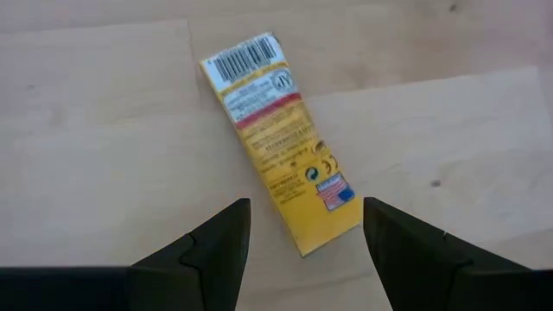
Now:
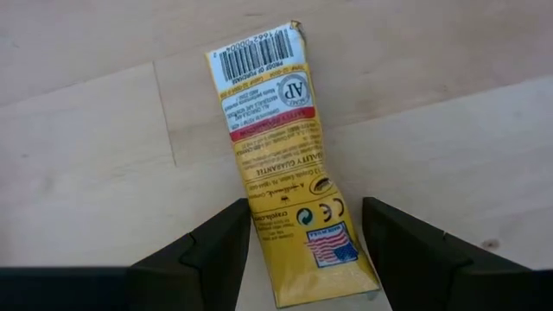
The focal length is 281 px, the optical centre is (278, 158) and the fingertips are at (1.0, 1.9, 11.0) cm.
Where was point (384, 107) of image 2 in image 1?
[356, 83]
